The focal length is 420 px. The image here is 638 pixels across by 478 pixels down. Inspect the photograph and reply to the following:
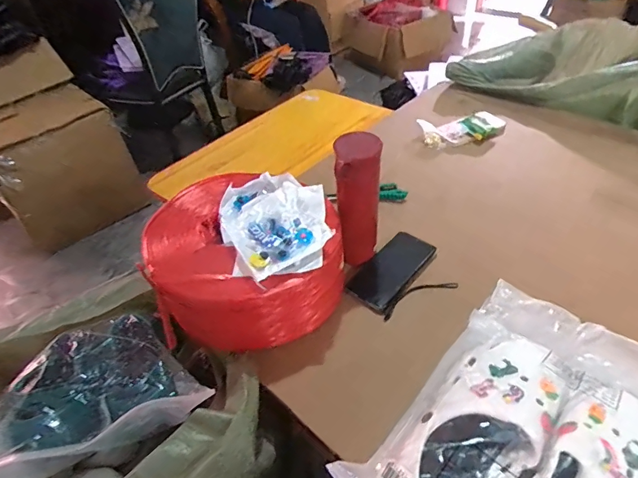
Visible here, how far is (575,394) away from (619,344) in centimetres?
11.9

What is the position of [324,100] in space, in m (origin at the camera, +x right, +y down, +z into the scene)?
(0.015, -0.376, 1.150)

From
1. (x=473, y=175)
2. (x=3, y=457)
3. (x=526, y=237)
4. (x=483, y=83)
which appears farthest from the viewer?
(x=483, y=83)

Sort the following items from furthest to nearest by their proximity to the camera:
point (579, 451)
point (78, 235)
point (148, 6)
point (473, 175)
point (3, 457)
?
point (78, 235) → point (148, 6) → point (473, 175) → point (3, 457) → point (579, 451)

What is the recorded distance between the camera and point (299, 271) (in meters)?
0.537

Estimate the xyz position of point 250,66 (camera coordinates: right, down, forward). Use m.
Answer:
(-0.359, -0.902, 2.210)

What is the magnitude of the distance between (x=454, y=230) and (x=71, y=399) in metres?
0.666

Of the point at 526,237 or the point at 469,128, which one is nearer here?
the point at 526,237

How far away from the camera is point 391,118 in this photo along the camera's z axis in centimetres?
104.5

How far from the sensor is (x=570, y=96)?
1.059 metres

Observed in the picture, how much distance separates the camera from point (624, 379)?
1.638 feet

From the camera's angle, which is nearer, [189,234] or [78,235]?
[189,234]

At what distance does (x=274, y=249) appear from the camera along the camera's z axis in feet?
1.777

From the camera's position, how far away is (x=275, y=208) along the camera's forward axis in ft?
1.907

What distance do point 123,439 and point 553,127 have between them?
1095mm

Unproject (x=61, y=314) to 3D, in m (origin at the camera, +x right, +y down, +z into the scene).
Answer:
(-0.406, 0.119, 0.667)

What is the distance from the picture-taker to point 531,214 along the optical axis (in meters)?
0.806

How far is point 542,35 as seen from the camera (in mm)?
1145

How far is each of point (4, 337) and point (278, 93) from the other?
1.696 m

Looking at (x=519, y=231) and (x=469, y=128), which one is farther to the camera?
(x=469, y=128)

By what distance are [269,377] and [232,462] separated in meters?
0.113

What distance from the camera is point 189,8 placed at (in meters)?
1.746

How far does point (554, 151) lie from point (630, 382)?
0.544 m
